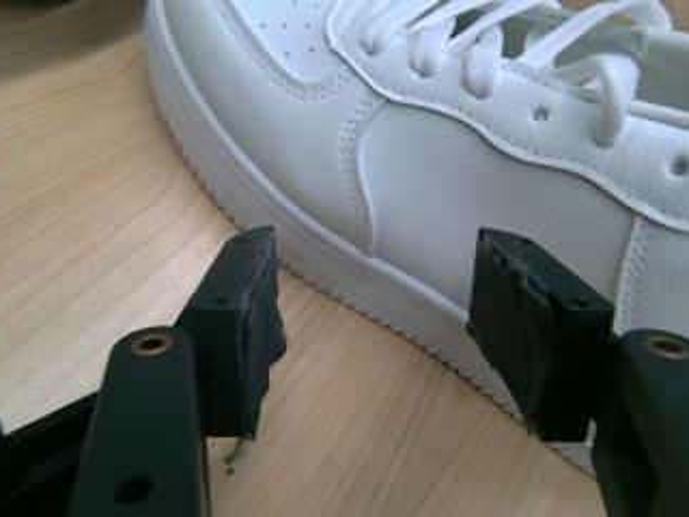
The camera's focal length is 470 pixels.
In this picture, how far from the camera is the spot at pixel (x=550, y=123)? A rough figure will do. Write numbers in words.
Four inches
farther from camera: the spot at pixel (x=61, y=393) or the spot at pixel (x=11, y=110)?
The spot at pixel (x=11, y=110)
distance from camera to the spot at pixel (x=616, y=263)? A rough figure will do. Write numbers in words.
Four inches
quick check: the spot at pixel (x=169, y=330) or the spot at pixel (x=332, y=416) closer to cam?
The spot at pixel (x=169, y=330)
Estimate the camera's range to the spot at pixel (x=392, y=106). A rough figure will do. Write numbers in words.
Five inches
